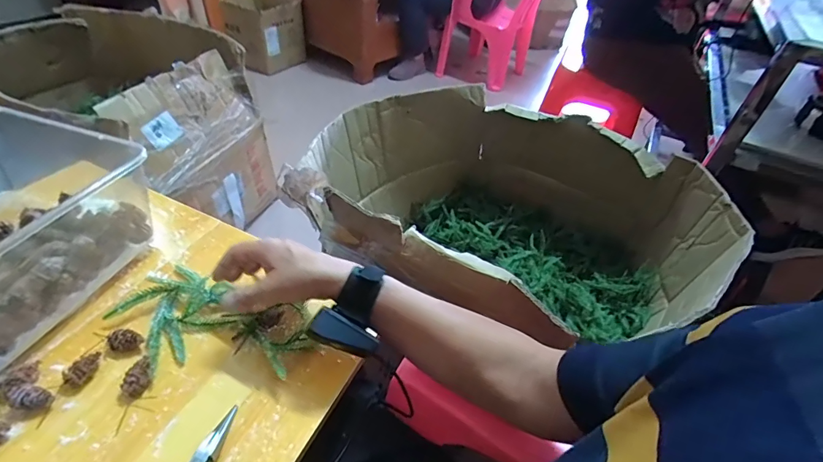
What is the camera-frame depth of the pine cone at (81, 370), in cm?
42.5
